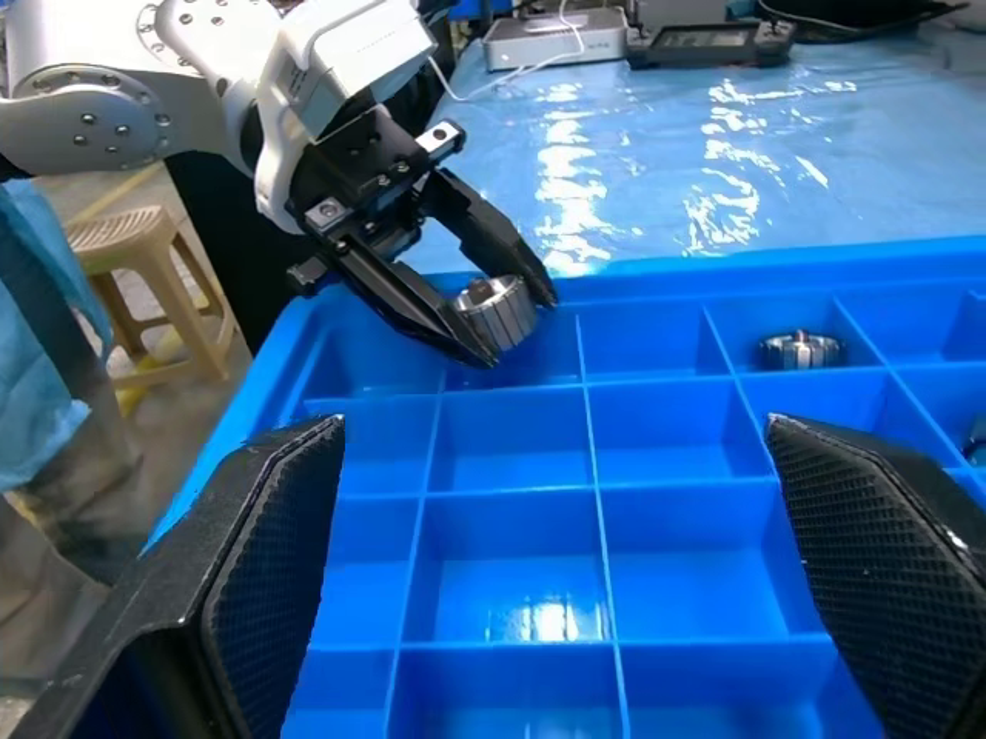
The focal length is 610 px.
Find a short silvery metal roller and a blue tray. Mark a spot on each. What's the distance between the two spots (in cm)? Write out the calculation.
Short silvery metal roller: at (498, 307), depth ≈ 22.5 cm
Blue tray: at (563, 555), depth ≈ 20.5 cm
Difference across the image ≈ 8.8 cm
Depth difference = 22.5 - 20.5 = 2.0 cm
Distance = √(difference across the image² + depth difference²) = √(8.8² + 2.0²) = 9.0 cm
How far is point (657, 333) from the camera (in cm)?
27.0
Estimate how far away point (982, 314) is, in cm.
24.4
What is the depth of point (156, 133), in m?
0.260
